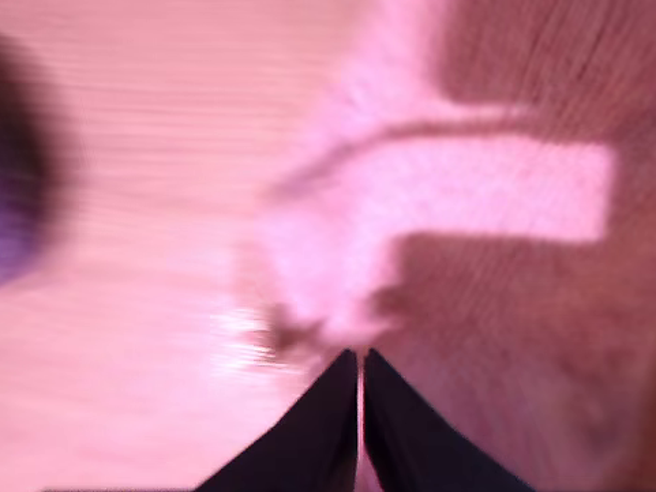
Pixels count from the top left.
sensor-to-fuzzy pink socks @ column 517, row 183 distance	0.17 m.
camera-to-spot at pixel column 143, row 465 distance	0.20 m.
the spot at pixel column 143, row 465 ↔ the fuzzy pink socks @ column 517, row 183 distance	0.14 m.
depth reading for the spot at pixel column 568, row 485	0.17 m.
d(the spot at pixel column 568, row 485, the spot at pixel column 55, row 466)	0.16 m.
